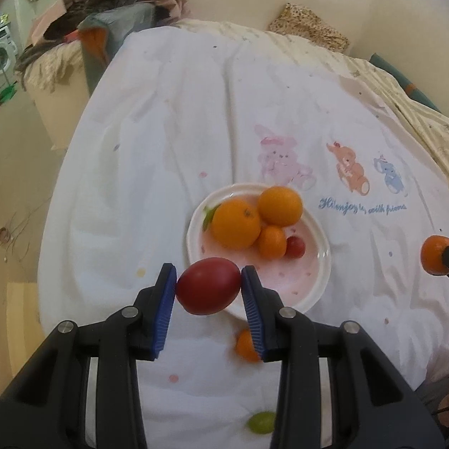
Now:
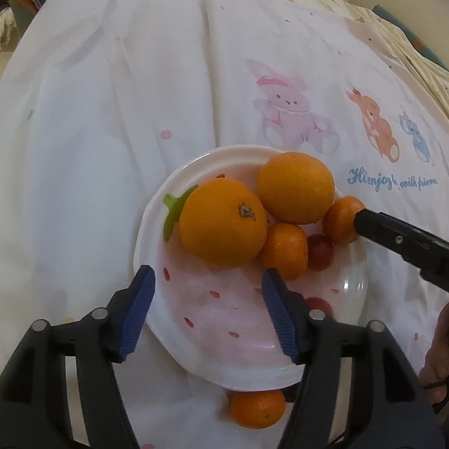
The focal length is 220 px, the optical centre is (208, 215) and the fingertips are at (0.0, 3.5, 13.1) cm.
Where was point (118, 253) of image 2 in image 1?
[176, 237]
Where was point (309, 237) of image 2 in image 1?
[288, 238]
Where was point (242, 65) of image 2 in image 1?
[251, 129]
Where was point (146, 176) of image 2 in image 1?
[193, 197]
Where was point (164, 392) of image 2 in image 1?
[194, 327]
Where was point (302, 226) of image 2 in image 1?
[283, 228]
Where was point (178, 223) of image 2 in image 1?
[211, 223]
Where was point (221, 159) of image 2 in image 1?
[236, 190]
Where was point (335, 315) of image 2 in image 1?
[308, 290]
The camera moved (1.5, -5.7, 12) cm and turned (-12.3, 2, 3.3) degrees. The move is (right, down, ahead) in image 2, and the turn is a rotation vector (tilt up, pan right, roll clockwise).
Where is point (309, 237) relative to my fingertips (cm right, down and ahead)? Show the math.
Match in image 1: (288, 238)
Lens distortion: small
Without the rotation = (288, 238) rotated by (12.3, -2, -3.3) degrees = (279, 186)
Disparity in y = 186 - 237 = -51 px
Pixels from centre = 186 - 215 = -29 px
Depth = (focal length * move down - pixels from centre * move ahead) / disparity = (220 * (-5.7) - (-29) * 12) / (-51) = (-1254 - (-348)) / (-51) = -906 / (-51) = 17.8 cm
Right of the camera ~ 9.0 cm
Down from the camera ~ 1.9 cm
From the fingertips = (right, down, depth) - fingertips = (9.0, 1.9, 17.8) - (0.0, 3.5, 13.1) = (9.0, -1.6, 4.7) cm
Between the fingers? no
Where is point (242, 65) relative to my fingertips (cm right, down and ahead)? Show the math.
Match in image 1: (251, 129)
Lens distortion: too large to triangulate
Depth ~ 23.8 cm
Right of the camera ~ 4.5 cm
Down from the camera ~ -19.9 cm
From the fingertips = (right, down, depth) - fingertips = (4.5, -19.9, 23.8) - (0.0, 3.5, 13.1) = (4.5, -23.4, 10.7) cm
Between the fingers? no
